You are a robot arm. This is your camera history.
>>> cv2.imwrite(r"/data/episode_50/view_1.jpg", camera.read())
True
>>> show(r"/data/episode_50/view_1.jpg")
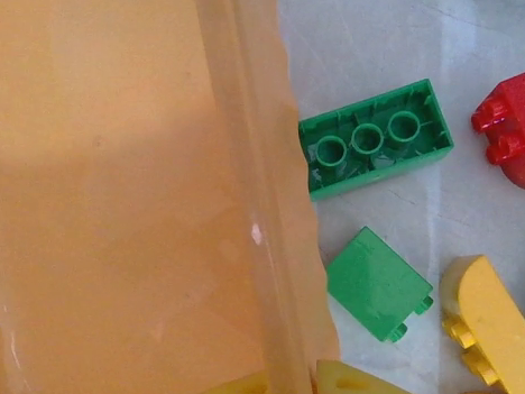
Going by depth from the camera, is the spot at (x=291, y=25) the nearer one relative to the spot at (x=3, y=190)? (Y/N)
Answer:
N
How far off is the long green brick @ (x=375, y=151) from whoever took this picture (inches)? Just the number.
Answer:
7.1
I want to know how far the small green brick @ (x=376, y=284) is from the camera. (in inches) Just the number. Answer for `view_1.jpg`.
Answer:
7.0
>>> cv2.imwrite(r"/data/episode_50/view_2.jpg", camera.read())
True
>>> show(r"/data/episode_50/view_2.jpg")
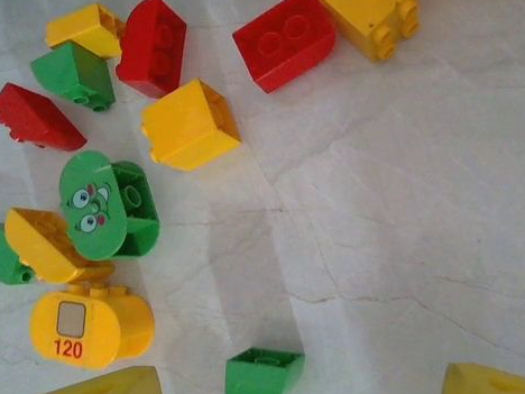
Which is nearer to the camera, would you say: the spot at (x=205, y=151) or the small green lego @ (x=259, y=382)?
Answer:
small green lego @ (x=259, y=382)
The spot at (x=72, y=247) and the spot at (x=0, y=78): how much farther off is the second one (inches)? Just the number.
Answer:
2.4
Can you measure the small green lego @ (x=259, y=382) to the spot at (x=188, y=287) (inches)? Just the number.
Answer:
3.0
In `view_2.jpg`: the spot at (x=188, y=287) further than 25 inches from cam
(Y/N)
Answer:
N
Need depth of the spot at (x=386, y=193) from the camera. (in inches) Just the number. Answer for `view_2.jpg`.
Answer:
8.8
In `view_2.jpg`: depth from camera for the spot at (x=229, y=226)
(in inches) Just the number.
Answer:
10.0
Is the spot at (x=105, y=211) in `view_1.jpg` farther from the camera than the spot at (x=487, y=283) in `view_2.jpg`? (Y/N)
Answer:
N
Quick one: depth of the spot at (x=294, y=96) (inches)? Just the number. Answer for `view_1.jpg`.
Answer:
8.4
